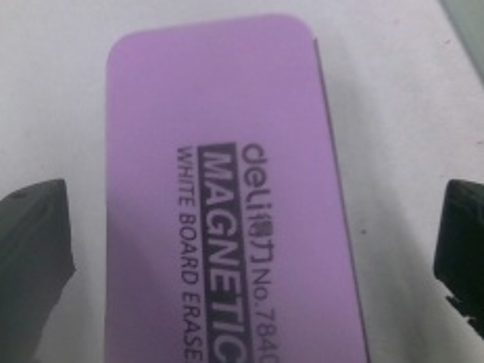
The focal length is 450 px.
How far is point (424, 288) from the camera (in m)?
0.110
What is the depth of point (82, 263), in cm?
12.2
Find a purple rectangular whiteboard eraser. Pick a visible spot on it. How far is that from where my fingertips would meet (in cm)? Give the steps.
Where the fingertips would meet: pixel (247, 207), depth ~ 11.2 cm
Purple rectangular whiteboard eraser: pixel (236, 343), depth ~ 8.5 cm
Forward = object depth - fingertip depth = 8.5 - 11.2 = -2.7 cm
Right of the fingertips ~ -0.4 cm
Down from the fingertips ~ 2.3 cm
Straight-line distance = sqrt(forward**2 + right**2 + down**2) = sqrt((-2.7)**2 + (-0.4)**2 + 2.3**2) = 3.6 cm
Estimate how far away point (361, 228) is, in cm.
11.7
